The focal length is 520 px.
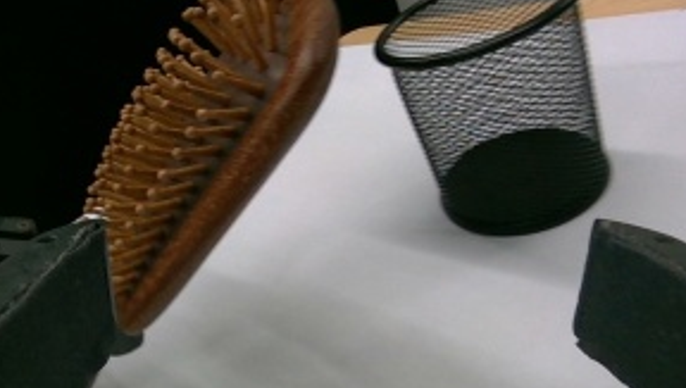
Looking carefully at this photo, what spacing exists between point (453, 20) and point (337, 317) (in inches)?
6.09

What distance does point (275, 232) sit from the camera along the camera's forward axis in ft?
1.091

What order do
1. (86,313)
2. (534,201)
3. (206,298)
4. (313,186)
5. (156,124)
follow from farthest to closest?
(313,186), (206,298), (534,201), (156,124), (86,313)

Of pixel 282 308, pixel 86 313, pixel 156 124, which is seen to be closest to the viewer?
pixel 86 313

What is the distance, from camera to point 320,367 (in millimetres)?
228

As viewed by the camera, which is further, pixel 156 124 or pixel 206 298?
pixel 206 298

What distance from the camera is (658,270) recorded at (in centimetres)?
8.2

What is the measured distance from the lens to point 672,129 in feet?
0.881

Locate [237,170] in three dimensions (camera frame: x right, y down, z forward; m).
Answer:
(-0.029, -0.006, 0.137)

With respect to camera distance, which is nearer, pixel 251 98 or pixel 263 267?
pixel 251 98

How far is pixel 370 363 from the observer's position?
0.725 feet

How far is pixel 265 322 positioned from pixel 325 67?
0.170 m

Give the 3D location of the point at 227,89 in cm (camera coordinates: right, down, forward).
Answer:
(-3.3, -3.0, 14.6)

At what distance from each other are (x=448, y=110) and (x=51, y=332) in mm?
183

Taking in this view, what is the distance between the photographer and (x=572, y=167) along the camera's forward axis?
0.771 ft

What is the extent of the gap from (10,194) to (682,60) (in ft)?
4.206

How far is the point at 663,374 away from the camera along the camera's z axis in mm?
82

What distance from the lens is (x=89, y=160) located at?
1.267 m

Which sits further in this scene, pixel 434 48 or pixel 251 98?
pixel 434 48

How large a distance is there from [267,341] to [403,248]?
0.084m

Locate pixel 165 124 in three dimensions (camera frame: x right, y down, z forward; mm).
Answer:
(-57, -22, 162)

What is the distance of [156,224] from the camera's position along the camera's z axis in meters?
0.152

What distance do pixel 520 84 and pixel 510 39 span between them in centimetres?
2.1
